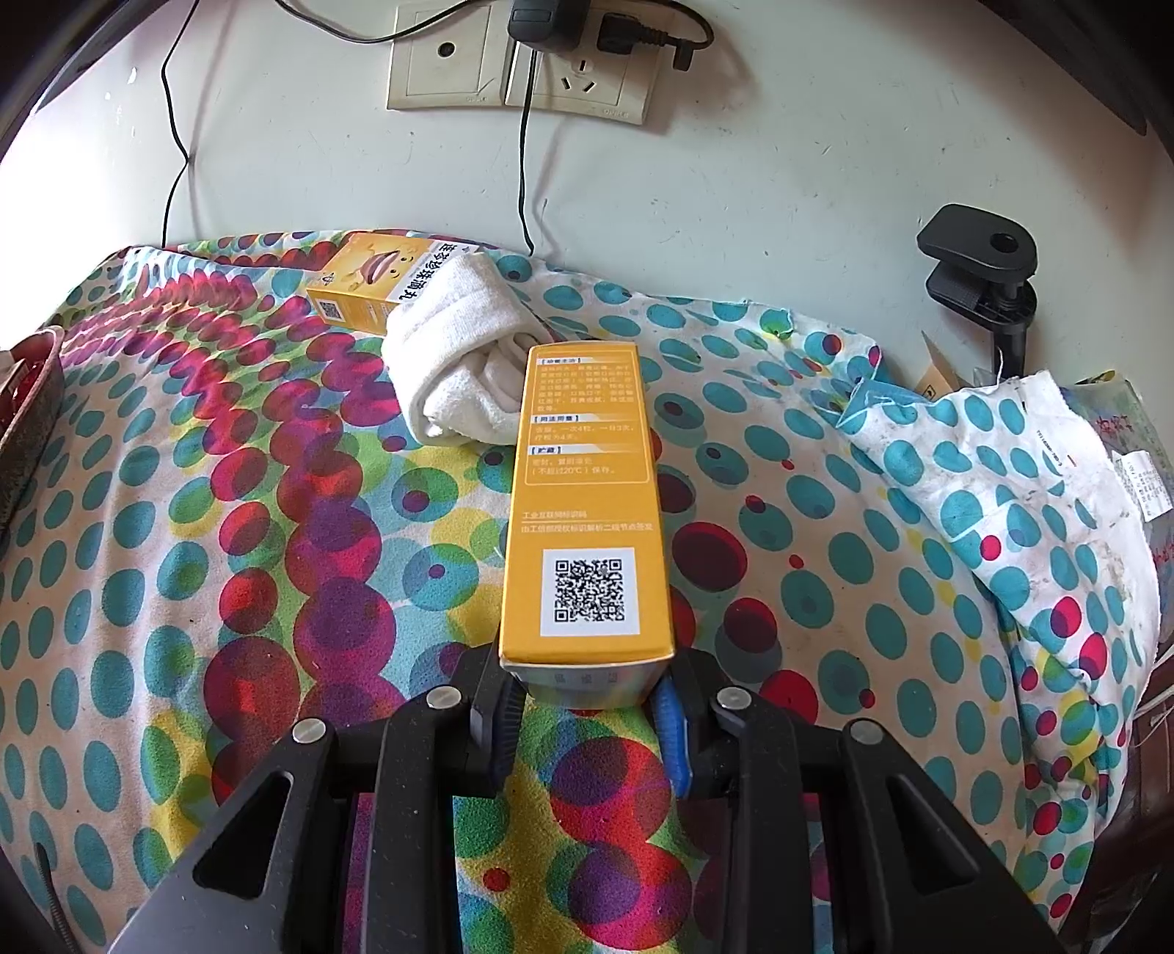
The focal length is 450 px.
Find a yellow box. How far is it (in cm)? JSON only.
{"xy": [585, 604], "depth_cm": 7.7}
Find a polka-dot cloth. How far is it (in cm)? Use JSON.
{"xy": [234, 544], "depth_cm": 12.3}
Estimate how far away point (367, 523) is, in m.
0.141
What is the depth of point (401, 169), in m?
0.231
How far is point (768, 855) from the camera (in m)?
0.042
